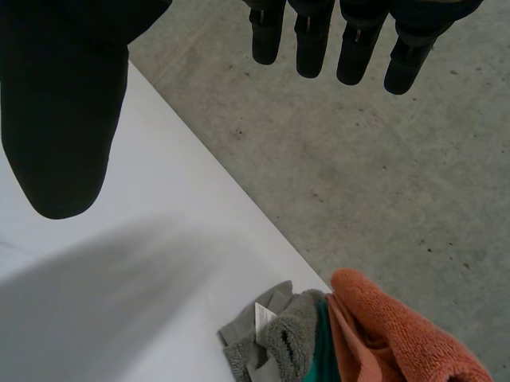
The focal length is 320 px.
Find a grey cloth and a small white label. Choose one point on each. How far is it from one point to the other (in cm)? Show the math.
Grey cloth: at (288, 337), depth ≈ 27.5 cm
Small white label: at (264, 314), depth ≈ 32.7 cm
Gap across the image ≈ 1.8 cm
Depth gap = 32.7 − 27.5 = 5.2 cm
Straight-line distance = √(gap across the image² + depth gap²) = √(1.8² + 5.2²) = 5.5 cm
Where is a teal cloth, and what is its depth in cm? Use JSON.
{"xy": [324, 368], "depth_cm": 26.3}
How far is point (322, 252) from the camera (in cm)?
67.0
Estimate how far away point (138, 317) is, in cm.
23.8
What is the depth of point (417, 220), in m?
0.619
